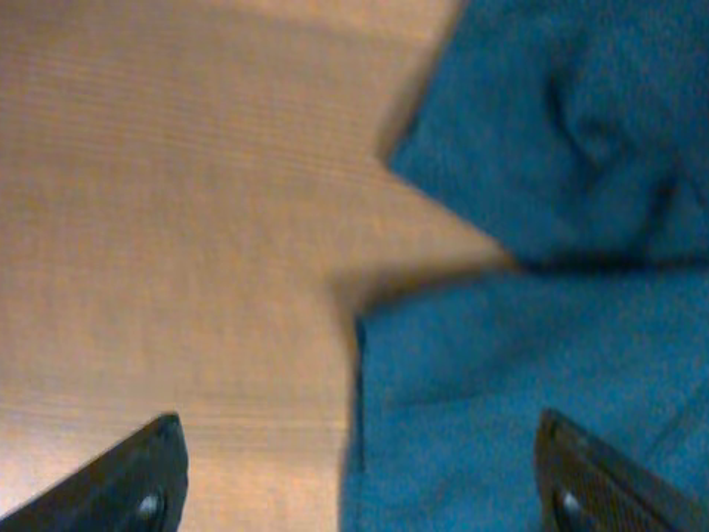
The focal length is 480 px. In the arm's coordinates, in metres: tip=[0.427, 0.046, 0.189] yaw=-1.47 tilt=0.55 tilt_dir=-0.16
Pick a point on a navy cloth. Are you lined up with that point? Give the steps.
Navy cloth: at (619, 135)
Where the gripper would land: (308, 346)
Gap right in the picture: about 0.207 m
Gap up in the picture: about 0.143 m
Picture right, in the arm's axes = (cos(yaw), sin(yaw)) = (cos(-1.47), sin(-1.47)) = (0.101, -0.995)
Picture up, in the arm's axes = (-sin(yaw), cos(yaw)) = (0.995, 0.101)
Move = gap right * picture right + gap up * picture up = 0.207 * (0.101, -0.995) + 0.143 * (0.995, 0.101) = (0.163, -0.192) m
Goal = tip + move = (0.427, 0.046) + (0.163, -0.192) = (0.590, -0.146) m
Distance to move = sqrt(0.163^2 + (-0.192)^2) = 0.252 m
Lined up (within 0.02 m)? 0.252 >= 0.02, so no
